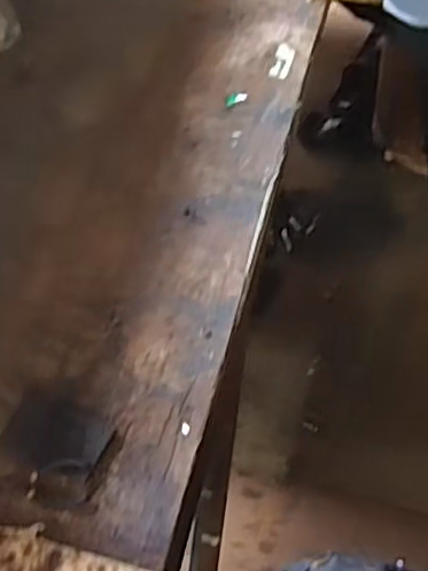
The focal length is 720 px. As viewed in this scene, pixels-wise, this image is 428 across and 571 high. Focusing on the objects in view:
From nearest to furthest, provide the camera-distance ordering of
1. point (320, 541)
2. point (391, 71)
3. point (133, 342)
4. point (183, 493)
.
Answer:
point (183, 493) < point (133, 342) < point (320, 541) < point (391, 71)

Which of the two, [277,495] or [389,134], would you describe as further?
[389,134]

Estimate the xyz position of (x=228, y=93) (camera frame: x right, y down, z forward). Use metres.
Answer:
(0.021, -0.261, 1.012)

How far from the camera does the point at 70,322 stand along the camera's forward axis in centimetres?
86.4

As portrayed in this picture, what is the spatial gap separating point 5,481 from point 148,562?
0.598 ft

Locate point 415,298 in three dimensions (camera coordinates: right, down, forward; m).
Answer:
(0.438, 0.029, 1.553)

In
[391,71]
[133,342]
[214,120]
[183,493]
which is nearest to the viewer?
[183,493]

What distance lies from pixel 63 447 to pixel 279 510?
2.866ft

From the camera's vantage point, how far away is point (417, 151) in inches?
67.93

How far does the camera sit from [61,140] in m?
1.024

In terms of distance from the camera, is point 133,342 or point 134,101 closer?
point 133,342

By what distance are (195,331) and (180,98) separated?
1.212 feet

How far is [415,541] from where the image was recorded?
4.880 ft

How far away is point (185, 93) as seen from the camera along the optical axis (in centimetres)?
103.3

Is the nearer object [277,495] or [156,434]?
[156,434]

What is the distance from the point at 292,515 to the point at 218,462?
656mm

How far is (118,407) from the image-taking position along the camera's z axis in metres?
0.799

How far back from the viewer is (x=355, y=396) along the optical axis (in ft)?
5.071

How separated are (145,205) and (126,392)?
0.262m

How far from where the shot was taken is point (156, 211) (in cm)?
93.8

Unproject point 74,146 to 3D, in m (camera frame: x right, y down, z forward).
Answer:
(-0.191, -0.188, 1.016)

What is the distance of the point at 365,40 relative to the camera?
200.6 centimetres

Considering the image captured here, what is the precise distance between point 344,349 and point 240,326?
0.706 metres
